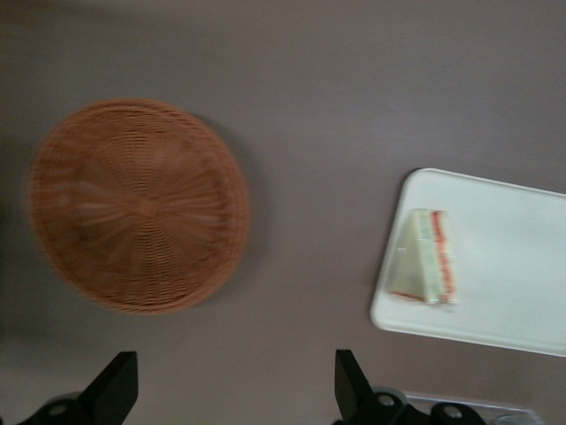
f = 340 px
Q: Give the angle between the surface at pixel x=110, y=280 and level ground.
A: 34 deg
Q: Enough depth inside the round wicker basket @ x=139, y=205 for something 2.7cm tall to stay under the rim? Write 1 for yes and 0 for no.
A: 1
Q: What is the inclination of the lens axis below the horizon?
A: 80 deg
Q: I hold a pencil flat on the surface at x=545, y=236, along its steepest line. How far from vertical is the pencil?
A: 89 deg
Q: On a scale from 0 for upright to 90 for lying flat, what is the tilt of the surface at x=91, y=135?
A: 45 deg
